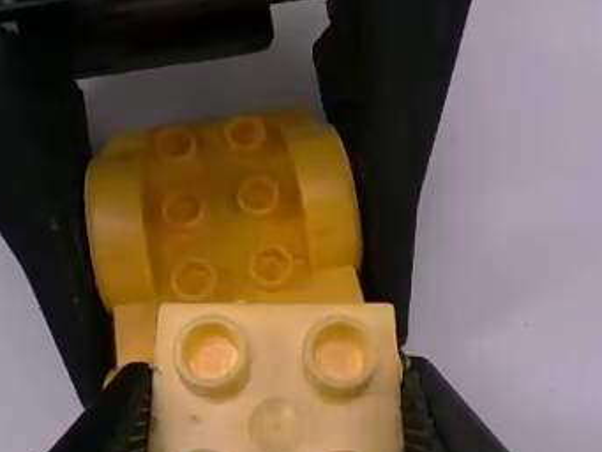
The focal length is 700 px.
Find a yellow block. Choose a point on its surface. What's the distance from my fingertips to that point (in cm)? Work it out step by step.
Where the fingertips would meet: pixel (273, 399), depth ~ 9.5 cm
Yellow block: pixel (276, 438), depth ~ 8.4 cm
Ahead = object depth - fingertip depth = 8.4 - 9.5 = -1.1 cm
Right of the fingertips ~ 0.0 cm
Down from the fingertips ~ 0.1 cm
Distance = sqrt(ahead**2 + right**2 + down**2) = sqrt((-1.1)**2 + 0.0**2 + 0.1**2) = 1.1 cm
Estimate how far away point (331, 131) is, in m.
0.127
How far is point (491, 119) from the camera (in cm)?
19.1
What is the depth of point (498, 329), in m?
0.160
